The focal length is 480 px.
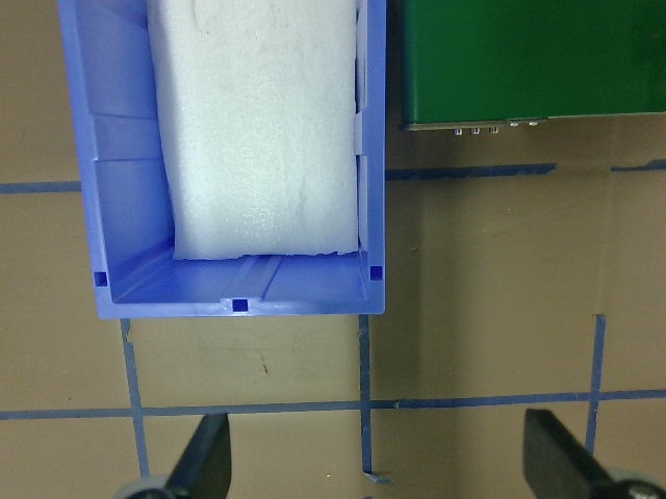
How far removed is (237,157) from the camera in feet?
1.374

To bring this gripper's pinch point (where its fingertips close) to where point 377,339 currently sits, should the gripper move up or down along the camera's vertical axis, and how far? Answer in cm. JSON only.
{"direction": "down", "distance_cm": 3.3}

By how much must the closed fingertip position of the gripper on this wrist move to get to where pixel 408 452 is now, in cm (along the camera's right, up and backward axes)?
(6.6, -16.1, -36.2)

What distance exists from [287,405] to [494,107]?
35.3 centimetres

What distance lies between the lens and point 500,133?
449mm

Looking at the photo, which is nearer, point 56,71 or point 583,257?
point 56,71

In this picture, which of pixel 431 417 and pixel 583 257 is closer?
pixel 583 257

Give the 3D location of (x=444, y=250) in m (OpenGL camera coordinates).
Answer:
(0.107, 0.001, -0.474)

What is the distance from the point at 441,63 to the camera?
36.5cm

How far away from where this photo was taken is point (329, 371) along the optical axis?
0.502 m

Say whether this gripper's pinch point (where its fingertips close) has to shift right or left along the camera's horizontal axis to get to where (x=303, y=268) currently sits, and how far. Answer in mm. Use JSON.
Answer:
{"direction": "left", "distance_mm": 40}

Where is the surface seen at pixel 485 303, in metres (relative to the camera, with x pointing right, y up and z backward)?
(0.151, -0.052, -0.486)

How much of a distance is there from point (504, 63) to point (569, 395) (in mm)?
349

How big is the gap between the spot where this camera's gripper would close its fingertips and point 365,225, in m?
0.202

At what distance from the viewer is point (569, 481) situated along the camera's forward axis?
0.381ft

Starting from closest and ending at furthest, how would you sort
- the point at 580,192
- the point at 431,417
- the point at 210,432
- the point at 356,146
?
the point at 210,432
the point at 356,146
the point at 580,192
the point at 431,417

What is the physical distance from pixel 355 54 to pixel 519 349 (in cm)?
33.1

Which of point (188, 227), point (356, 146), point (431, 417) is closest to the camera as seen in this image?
point (356, 146)

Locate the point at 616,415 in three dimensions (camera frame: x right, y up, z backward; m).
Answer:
(0.300, -0.176, -0.515)

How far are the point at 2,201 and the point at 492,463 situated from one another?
569mm

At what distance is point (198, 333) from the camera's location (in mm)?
492

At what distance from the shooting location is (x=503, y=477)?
0.530m

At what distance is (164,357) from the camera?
0.497 meters

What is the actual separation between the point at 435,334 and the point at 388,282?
7.4cm

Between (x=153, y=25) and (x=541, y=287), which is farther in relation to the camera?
(x=541, y=287)

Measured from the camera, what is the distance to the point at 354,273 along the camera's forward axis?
395mm
